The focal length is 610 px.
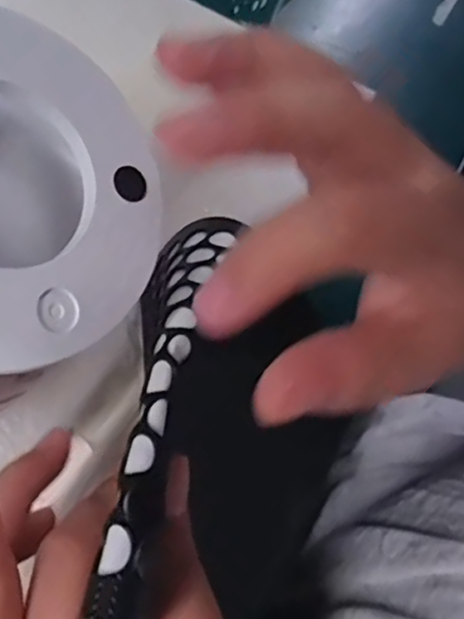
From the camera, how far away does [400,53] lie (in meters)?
0.351

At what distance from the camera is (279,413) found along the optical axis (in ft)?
0.483

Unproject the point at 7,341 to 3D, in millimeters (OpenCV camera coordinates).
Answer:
(-51, 6, 138)

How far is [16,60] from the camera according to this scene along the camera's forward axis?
0.147 meters

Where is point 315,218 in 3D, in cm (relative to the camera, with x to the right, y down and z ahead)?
(1.7, -2.0, 13.0)

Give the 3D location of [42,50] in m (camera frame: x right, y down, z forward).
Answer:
(-0.051, -0.070, 0.152)

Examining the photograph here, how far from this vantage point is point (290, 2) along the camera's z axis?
345 mm

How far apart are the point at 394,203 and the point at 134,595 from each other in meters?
0.103

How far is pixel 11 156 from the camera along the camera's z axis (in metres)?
0.160

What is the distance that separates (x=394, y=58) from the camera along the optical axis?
349mm

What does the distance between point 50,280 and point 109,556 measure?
6.3 centimetres

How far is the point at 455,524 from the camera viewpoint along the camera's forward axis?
0.874 ft

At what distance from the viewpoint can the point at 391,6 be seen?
0.356m

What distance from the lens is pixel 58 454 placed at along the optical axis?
19.1 cm

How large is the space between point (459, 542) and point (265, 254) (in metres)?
0.171
